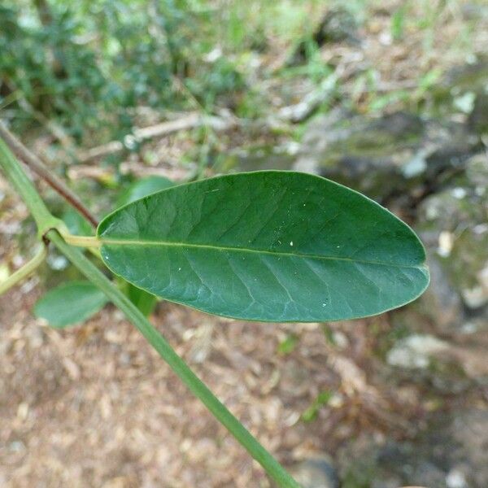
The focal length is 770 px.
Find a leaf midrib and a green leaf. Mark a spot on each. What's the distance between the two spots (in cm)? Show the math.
Leaf midrib: at (250, 250), depth ≈ 18.2 cm
Green leaf: at (267, 249), depth ≈ 18.2 cm
Gap in the image plane ≈ 0.4 cm
Depth gap = 18.2 - 18.2 = 0.0 cm
Total distance = √(gap in the image plane² + depth gap²) = √(0.4² + 0.0²) = 0.4 cm
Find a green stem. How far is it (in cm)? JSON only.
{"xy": [81, 241], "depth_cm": 18.5}
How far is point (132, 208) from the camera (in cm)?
18.3
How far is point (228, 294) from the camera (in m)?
0.18
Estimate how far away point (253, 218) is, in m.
0.18
